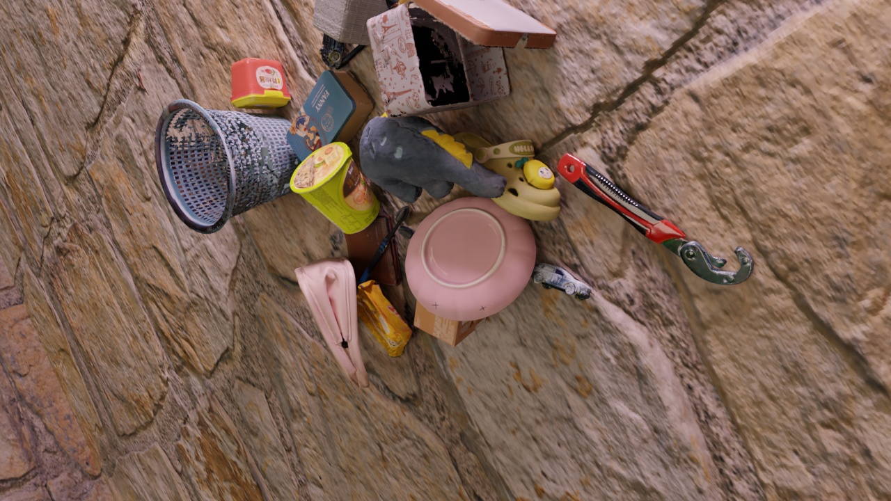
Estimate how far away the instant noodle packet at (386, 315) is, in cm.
110.8
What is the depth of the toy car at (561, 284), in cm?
88.3
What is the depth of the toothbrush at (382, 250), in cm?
106.8
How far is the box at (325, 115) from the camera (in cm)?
106.7
